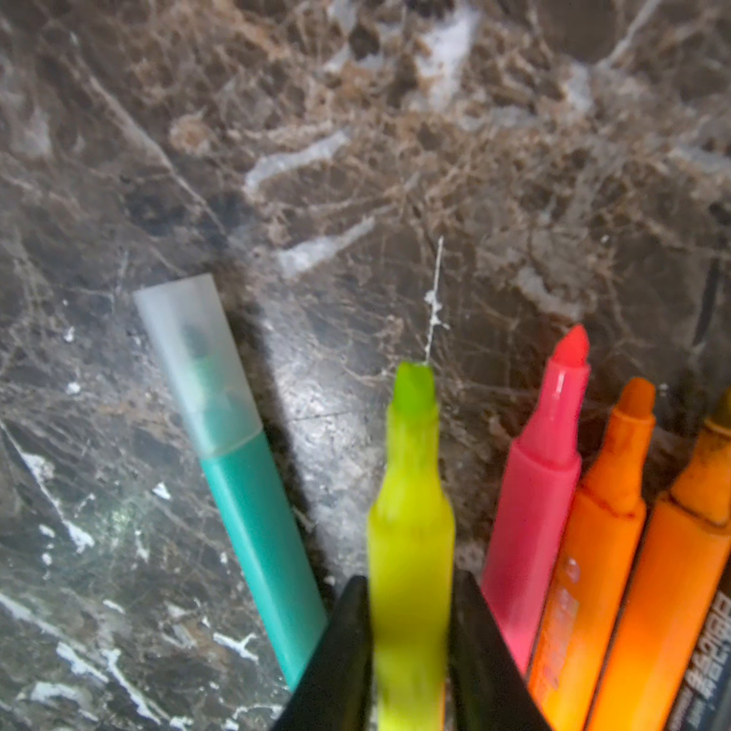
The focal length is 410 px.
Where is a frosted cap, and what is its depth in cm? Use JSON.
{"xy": [181, 310], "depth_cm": 8.9}
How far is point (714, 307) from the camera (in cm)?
8.3
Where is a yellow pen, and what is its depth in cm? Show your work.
Location: (413, 546)
Edges: (367, 546), (453, 546)
Apparent span = 453 - 367 = 86 px
Physical span ≈ 1.6 cm
Distance = focal length * physical span / apparent span = 410 * 1.6 / 86 = 7.6 cm
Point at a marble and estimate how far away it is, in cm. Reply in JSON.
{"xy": [701, 178], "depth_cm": 7.7}
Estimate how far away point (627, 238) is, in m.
0.08
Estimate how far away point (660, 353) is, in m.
0.09
